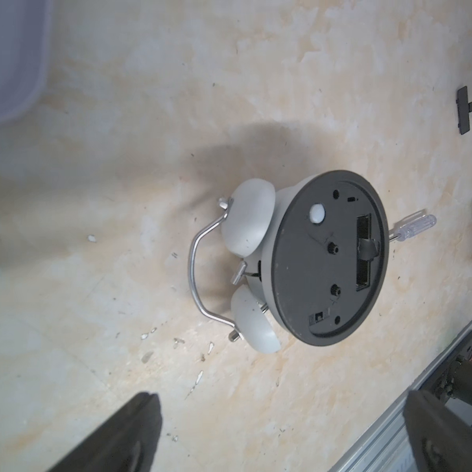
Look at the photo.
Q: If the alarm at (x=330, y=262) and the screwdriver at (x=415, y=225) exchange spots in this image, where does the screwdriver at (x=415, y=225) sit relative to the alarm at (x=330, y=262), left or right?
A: left
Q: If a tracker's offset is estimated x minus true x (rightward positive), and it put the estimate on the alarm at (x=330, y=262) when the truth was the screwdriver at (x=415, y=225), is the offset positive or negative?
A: negative
